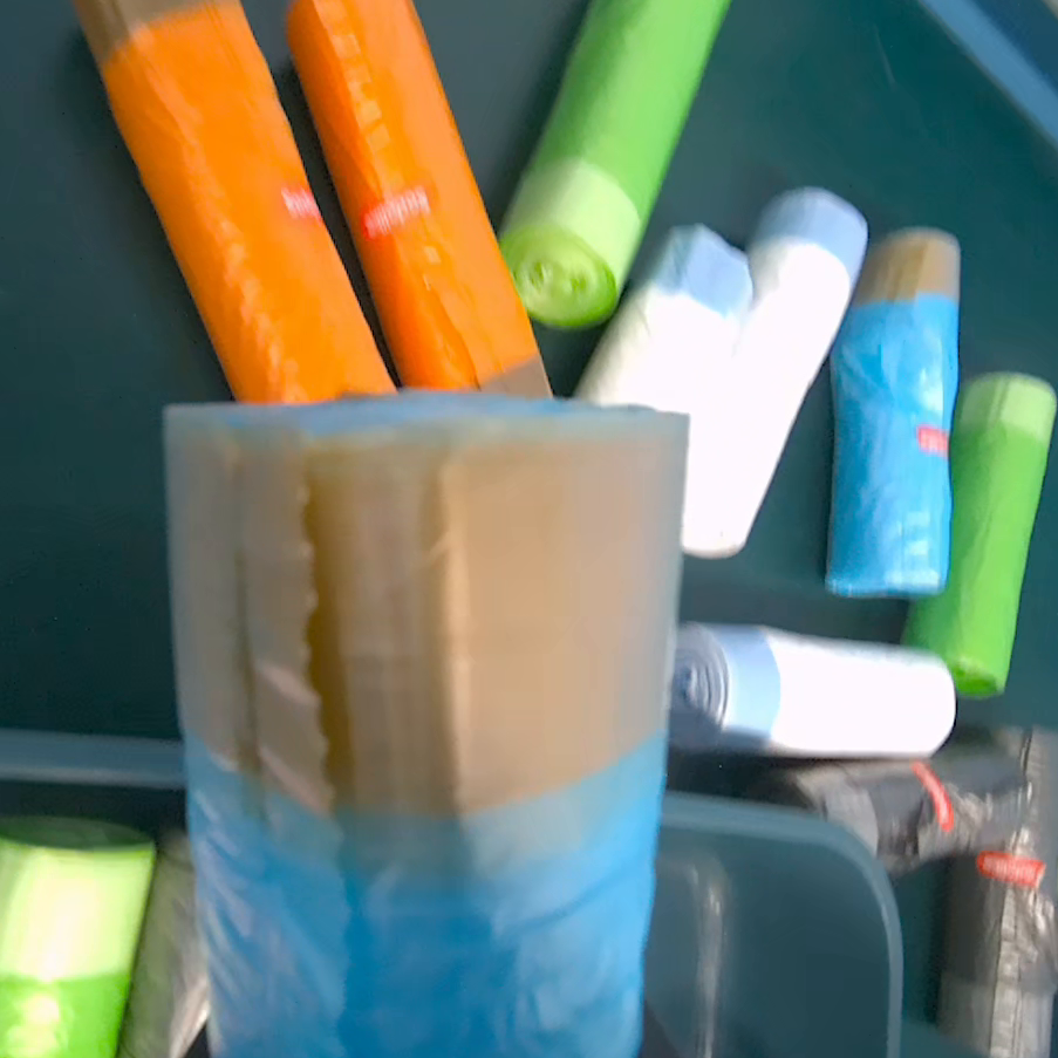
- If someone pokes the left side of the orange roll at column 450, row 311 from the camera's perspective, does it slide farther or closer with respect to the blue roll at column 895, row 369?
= closer
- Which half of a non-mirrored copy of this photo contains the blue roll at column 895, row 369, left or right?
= right
